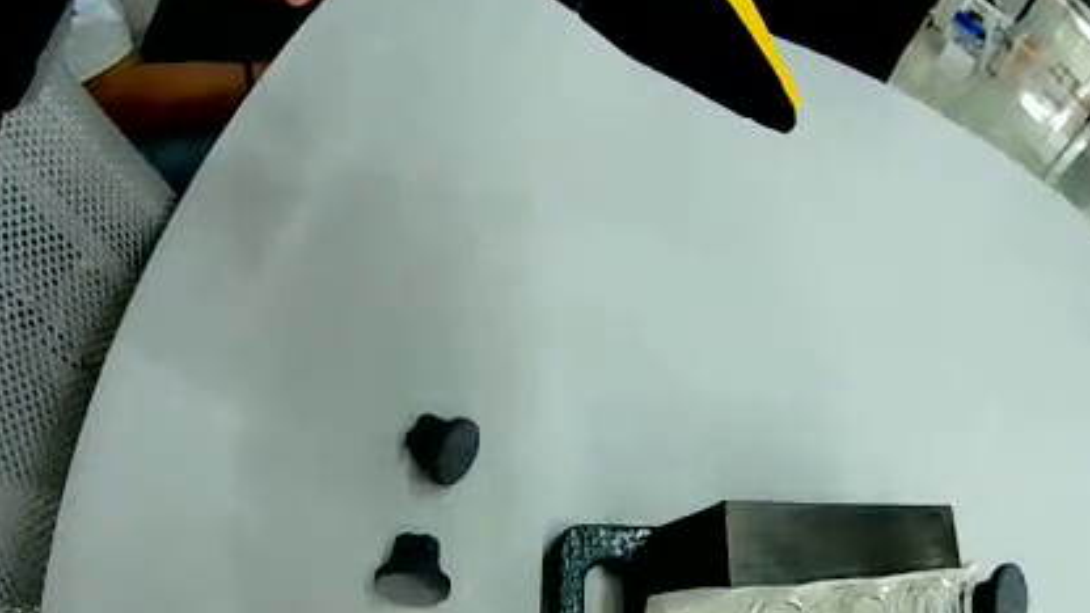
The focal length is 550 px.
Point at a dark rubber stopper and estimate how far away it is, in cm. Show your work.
Position in the image: (444, 446)
Edges: (407, 450), (478, 450)
Apparent span = 478 − 407 = 71 px
Physical span ≈ 1.9 cm
Distance = focal length × physical span ÷ apparent span = 550 × 1.9 ÷ 71 = 14.7 cm
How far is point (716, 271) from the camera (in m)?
0.204
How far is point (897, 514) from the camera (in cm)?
11.8
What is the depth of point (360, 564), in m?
0.136
